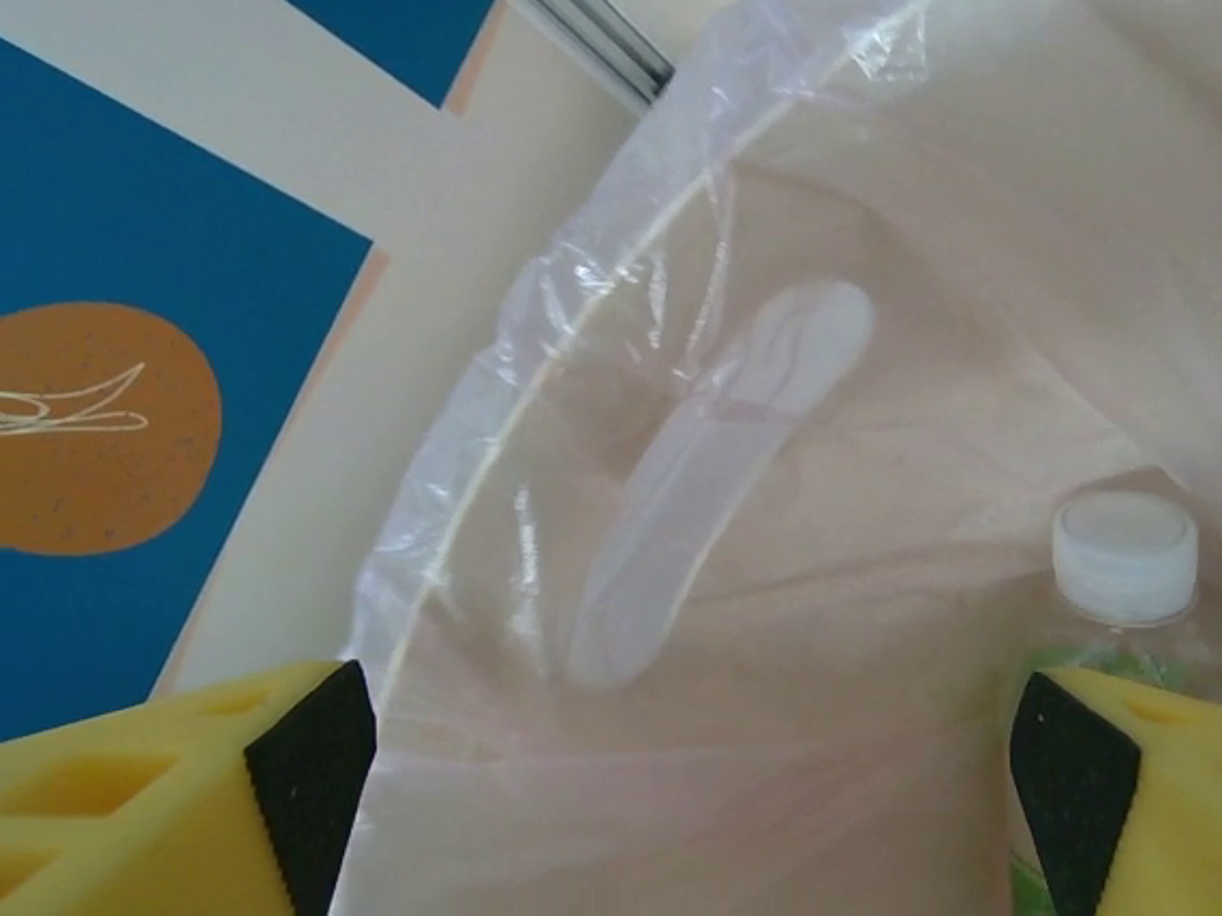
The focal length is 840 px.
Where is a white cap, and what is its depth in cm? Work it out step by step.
Position in the image: (1124, 546)
Edges: (1125, 493), (1125, 623)
Size in the image = 623 - 493 = 130 px
Actual size ≈ 3.3 cm
Distance = focal length * actual size / size in the image = 840 * 3.3 / 130 = 21.3 cm
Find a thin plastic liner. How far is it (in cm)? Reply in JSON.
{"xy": [1054, 123], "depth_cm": 11.8}
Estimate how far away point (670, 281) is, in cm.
13.1
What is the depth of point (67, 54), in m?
0.461
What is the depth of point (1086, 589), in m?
0.214
